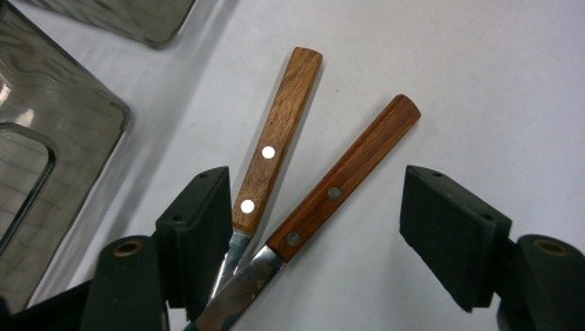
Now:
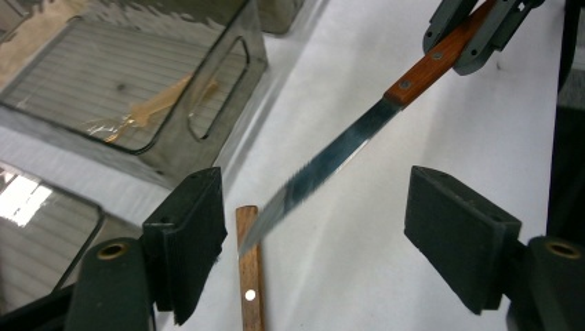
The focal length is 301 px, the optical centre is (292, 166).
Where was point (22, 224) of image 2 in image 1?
out of view
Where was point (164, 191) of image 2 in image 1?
[122, 41]
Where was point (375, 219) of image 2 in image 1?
[416, 82]
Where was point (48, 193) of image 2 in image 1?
out of view
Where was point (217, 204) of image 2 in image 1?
on the gripper
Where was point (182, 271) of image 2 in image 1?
on the gripper
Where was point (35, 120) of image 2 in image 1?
out of view
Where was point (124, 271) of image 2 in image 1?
on the gripper
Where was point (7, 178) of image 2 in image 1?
out of view
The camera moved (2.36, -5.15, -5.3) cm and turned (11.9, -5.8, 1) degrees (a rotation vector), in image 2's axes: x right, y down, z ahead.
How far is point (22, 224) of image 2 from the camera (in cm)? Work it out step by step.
In image 1: out of view, so can't triangulate
Estimated depth: about 23.7 cm
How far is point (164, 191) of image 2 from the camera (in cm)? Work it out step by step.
In image 1: (122, 41)
Lens distortion: small
Without the rotation = (122, 41) rotated by (-11.9, 5.8, -1) degrees = (167, 116)
Disparity in y = 116 - 191 = -75 px
Pixels from centre = 116 - 166 = -50 px
Depth = (focal length * move down - pixels from centre * move ahead) / disparity = (301 * (-5.15) - (-50) * (-5.3)) / (-75) = (-1550.15 - 265) / (-75) = -1815.15 / (-75) = 24.2 cm
